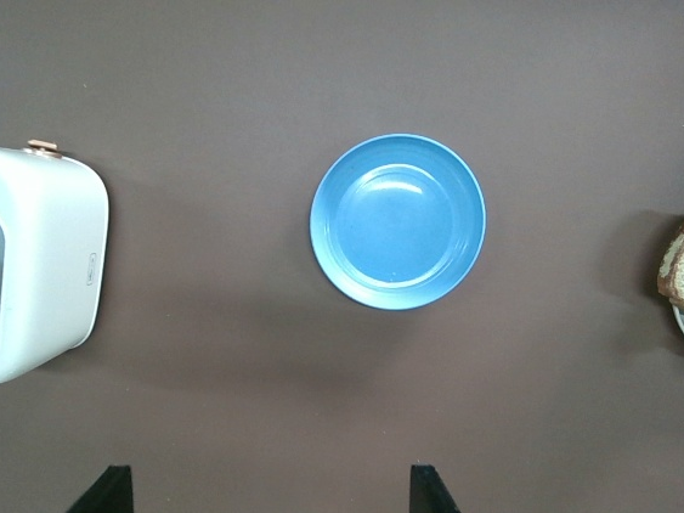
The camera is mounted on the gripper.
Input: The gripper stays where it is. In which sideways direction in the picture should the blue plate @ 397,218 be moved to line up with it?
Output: Left.
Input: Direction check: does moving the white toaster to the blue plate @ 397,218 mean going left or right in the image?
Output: Right.
